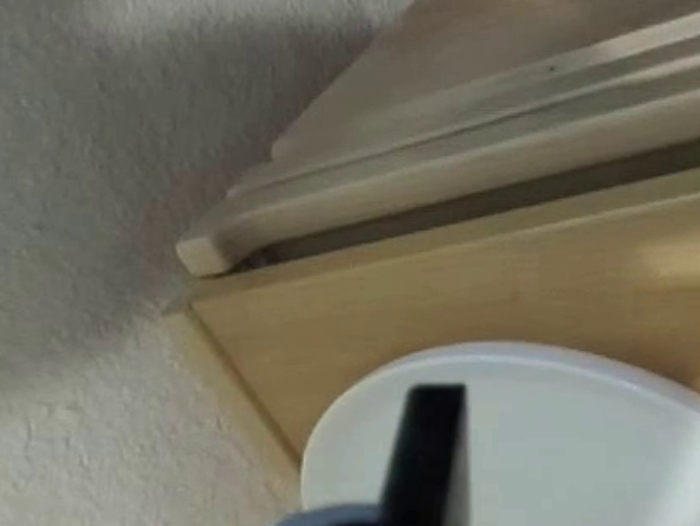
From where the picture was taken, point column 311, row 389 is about 22 inches away.
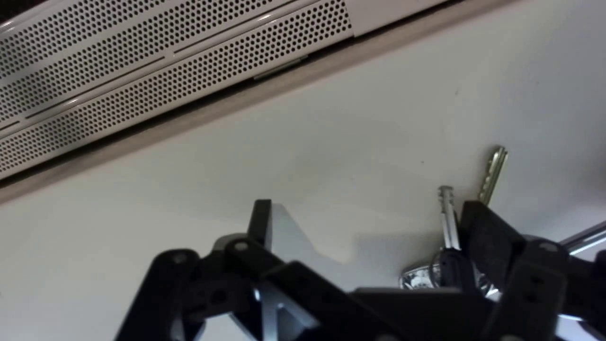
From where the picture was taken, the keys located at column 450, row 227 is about 7 inches away.
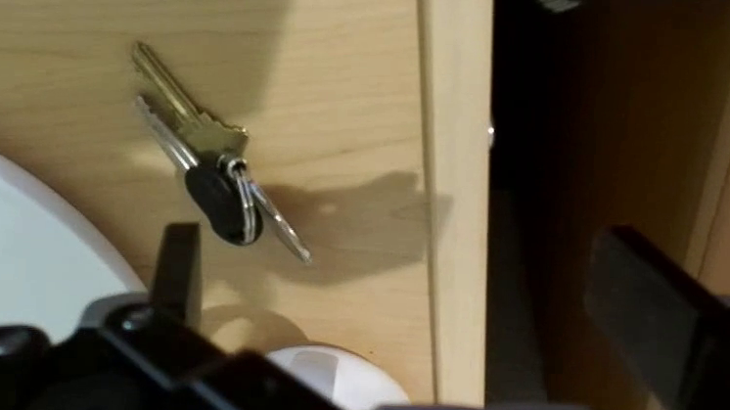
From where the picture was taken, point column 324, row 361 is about 11 inches away.
